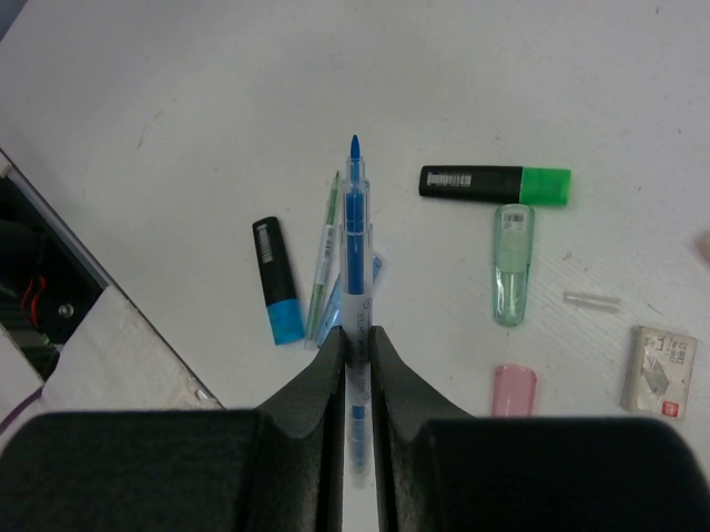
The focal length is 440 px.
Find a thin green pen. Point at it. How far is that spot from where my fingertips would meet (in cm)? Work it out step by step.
Where the fingertips would meet: at (359, 325), depth ≈ 14.9 cm
Thin green pen: at (314, 326), depth ≈ 34.8 cm
Ahead = object depth - fingertip depth = 34.8 - 14.9 = 19.9 cm
Right of the fingertips ≈ -3.8 cm
Down from the fingertips ≈ 2.5 cm
Distance = √(ahead² + right² + down²) = √(19.9² + (-3.8)² + 2.5²) = 20.4 cm
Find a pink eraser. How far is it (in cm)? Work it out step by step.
Location: (516, 381)
Edge pixels: (493, 389), (534, 393)
Size in pixels = √((534 - 493)² + (393 - 389)²) = 41 px
Physical size ≈ 2.7 cm
Distance from the camera = focal length · physical size / size in pixels = 440 · 2.7 / 41 = 29.0 cm
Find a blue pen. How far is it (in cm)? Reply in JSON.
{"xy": [356, 229], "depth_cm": 12.3}
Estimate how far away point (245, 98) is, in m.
0.397
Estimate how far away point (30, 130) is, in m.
0.475
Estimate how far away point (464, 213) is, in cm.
32.7
